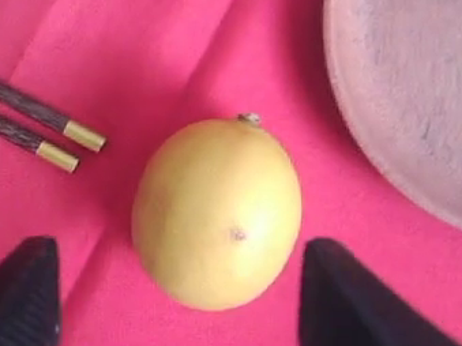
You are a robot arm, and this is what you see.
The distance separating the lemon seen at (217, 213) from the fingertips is 2.9 inches.
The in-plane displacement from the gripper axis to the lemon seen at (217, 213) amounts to 0.4 inches to the right and 1.0 inches down.
